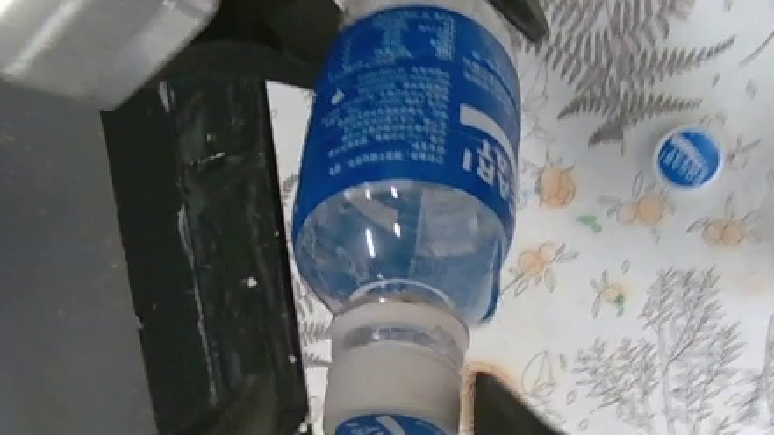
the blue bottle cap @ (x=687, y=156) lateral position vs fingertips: 13.2 centimetres to the right
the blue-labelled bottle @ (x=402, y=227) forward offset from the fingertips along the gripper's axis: 3.3 centimetres
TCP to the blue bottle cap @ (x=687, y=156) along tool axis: 15.4 centimetres
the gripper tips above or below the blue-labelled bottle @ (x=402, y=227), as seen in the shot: below
